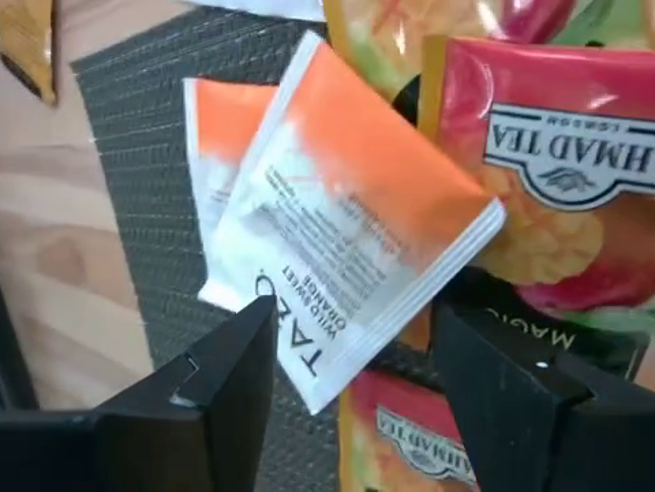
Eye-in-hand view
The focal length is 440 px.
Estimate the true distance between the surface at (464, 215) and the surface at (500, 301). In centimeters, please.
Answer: I get 2.2 cm.
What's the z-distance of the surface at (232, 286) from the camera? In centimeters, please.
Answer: It's about 14.8 cm away.
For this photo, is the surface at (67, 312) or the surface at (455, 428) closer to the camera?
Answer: The surface at (455, 428) is closest.
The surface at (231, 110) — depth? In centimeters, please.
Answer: About 13.3 cm.
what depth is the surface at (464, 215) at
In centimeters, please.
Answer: Roughly 9.2 cm.
